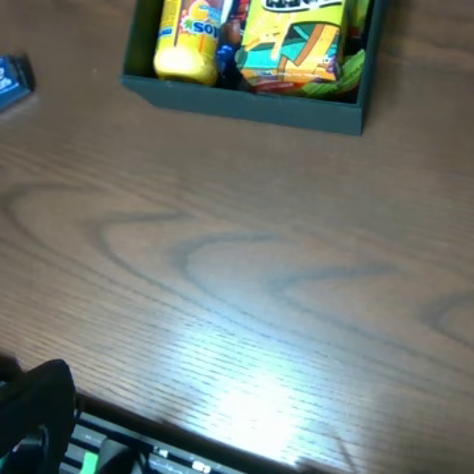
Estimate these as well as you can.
Shift the hand to face the box at (315, 113): how much over and up or down in mm?
30 mm to the right and 17 mm up.
What's the depth of the box at (315, 113) in this frame in mm?
Roughly 346 mm from the viewpoint.
